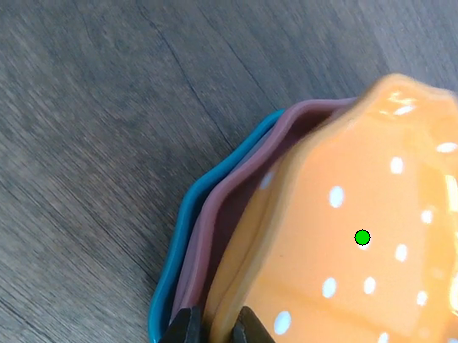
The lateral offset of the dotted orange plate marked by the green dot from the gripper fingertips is 59 mm right.
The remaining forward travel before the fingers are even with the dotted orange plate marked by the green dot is 42 mm.
